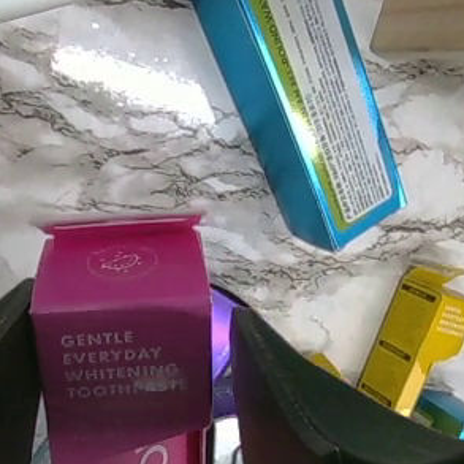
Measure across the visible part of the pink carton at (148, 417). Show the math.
True span ≈ 3.4 cm
Edge pixels: (48, 419), (209, 416)
Span in pixels = sqrt((209 - 48)^2 + (419 - 416)^2) = 161 px
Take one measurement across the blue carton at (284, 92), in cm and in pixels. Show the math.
True span ≈ 6.1 cm
Edge pixels: (240, 110), (362, 62)
Span in pixels = sqrt((362 - 240)^2 + (110 - 62)^2) = 131 px
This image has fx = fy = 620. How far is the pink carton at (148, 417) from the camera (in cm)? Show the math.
Distance from the camera = focal length * true span / span in pixels = 620 * 3.4 / 161 = 13.1 cm
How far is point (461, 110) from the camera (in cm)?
36.9
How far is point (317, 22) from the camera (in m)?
0.273
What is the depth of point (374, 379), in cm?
38.4
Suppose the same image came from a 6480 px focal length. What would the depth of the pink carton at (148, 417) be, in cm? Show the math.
Distance from the camera = focal length * true span / span in pixels = 6480 * 3.4 / 161 = 136.8 cm
